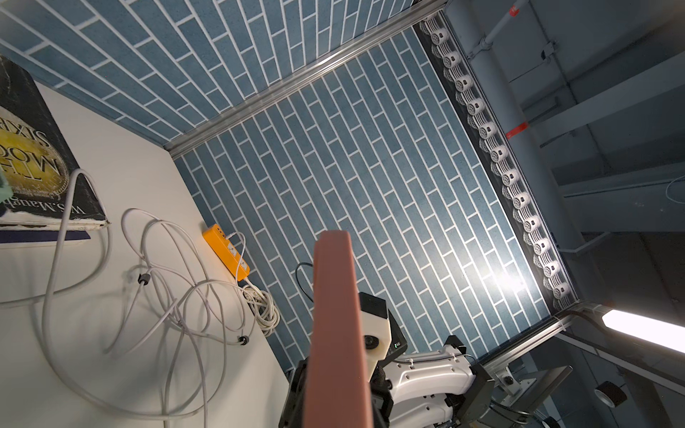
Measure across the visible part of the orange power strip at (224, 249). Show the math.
Physical size: about 15.3 cm
Edges: (208, 228), (245, 278)
Apparent size = sqrt((245 - 208)^2 + (278 - 228)^2) = 62 px
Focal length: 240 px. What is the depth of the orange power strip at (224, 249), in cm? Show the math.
Distance from the camera = focal length * physical size / apparent size = 240 * 15.3 / 62 = 59.2 cm
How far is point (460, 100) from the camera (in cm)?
70.8
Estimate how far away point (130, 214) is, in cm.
39.7
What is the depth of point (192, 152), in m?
0.68
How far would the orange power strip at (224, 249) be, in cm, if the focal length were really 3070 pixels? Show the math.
Distance from the camera = focal length * physical size / apparent size = 3070 * 15.3 / 62 = 757.6 cm
